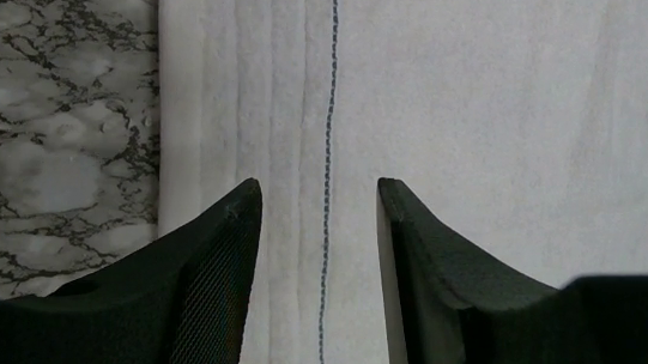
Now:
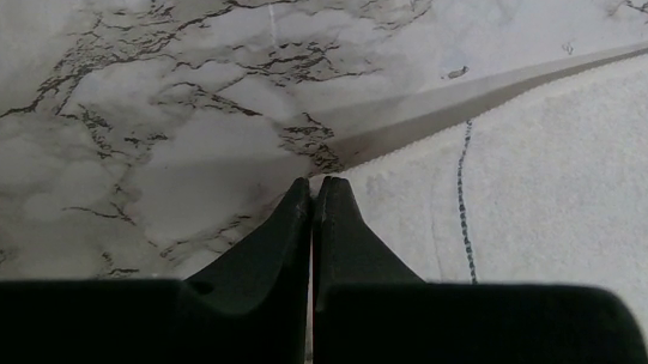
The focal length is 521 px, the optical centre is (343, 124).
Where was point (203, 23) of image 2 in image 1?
out of view
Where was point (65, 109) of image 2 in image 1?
out of view
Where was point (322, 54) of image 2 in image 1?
out of view
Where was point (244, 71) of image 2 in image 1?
out of view
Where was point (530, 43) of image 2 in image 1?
out of view
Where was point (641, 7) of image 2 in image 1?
out of view
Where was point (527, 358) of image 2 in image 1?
on the gripper
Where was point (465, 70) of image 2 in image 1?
out of view
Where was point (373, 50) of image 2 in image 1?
out of view
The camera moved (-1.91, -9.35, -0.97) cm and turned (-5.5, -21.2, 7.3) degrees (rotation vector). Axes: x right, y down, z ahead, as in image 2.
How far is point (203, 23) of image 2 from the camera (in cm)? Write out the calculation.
In image 1: out of view, so can't triangulate
Depth ≈ 16.2 cm
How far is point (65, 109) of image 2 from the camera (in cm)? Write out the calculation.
In image 1: out of view, so can't triangulate
Depth ≈ 15.7 cm
